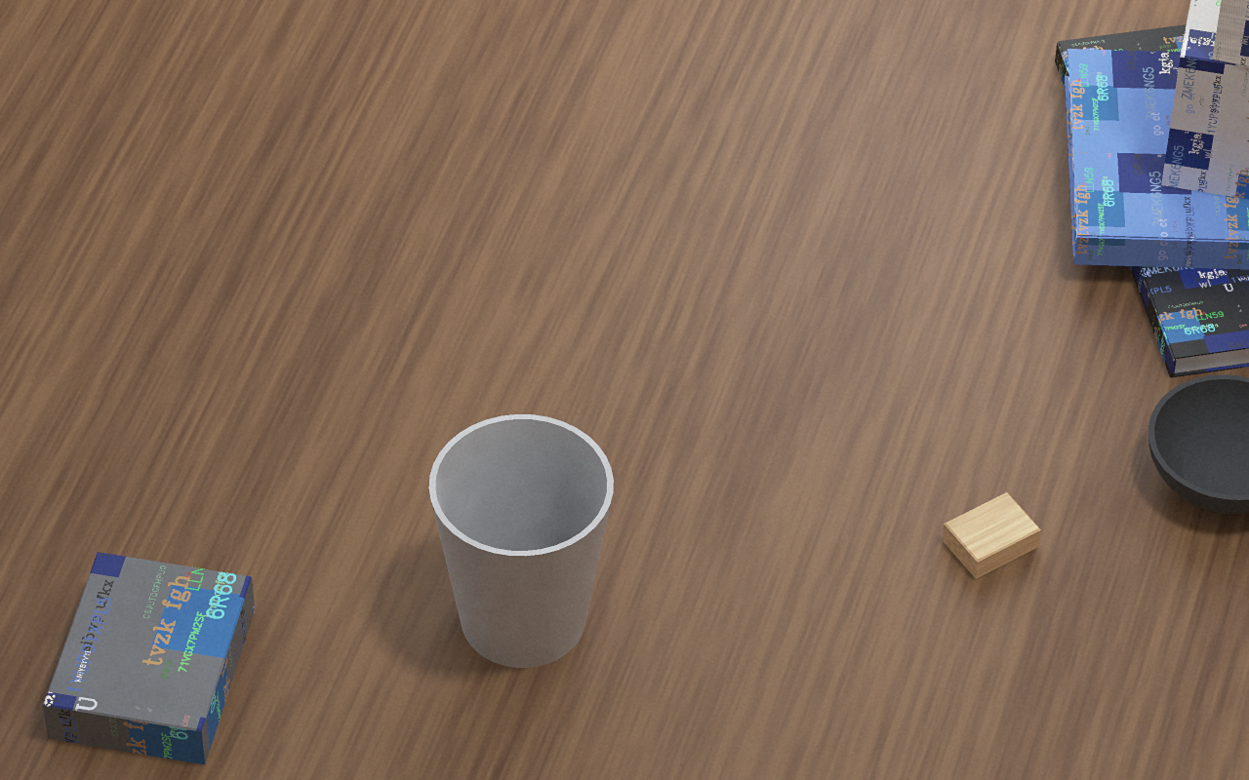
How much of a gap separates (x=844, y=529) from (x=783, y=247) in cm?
19.3

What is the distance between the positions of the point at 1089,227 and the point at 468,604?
40.4 centimetres

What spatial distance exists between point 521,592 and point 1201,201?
1.482ft

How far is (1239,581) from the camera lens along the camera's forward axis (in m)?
2.145

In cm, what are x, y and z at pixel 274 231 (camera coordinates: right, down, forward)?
(-18.4, -8.3, 229.4)

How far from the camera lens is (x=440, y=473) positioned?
2.059 meters

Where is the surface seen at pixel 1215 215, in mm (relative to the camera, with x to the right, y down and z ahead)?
(305, -90, 2257)

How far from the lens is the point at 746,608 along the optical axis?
2131 mm

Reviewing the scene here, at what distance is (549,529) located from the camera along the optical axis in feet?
6.955

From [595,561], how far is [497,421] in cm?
8.1

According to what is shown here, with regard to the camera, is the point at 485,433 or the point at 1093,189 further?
the point at 1093,189

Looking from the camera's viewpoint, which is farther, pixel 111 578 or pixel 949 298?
pixel 949 298

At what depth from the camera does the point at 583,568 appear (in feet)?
6.742

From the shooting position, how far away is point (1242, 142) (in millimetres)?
2234

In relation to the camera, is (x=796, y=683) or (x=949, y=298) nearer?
(x=796, y=683)

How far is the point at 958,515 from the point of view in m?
2.171

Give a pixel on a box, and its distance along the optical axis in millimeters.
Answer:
(149, 658), 2073 millimeters

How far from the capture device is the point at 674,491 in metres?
2.180
